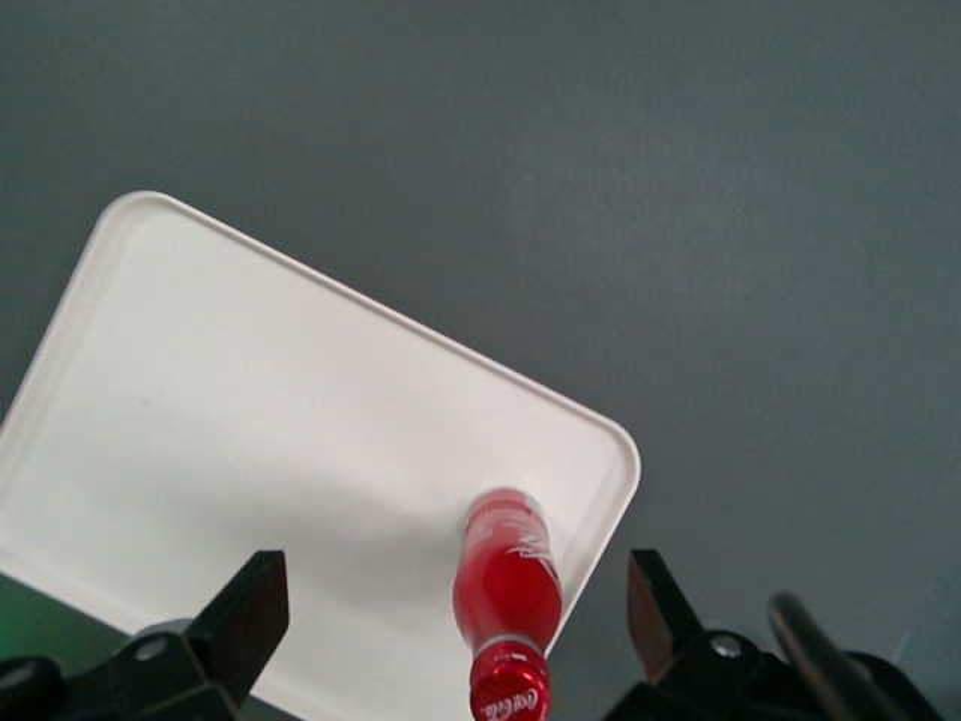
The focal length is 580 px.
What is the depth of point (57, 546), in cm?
36.5
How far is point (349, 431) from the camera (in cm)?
36.4
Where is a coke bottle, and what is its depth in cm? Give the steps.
Location: (505, 585)
Endpoints: (454, 604), (560, 604)
Size in the image = 560 − 454 = 106 px
True size ≈ 4.4 cm
Distance from the camera = focal length × true size / size in the image = 580 × 4.4 / 106 = 24.1 cm
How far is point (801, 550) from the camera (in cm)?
37.2
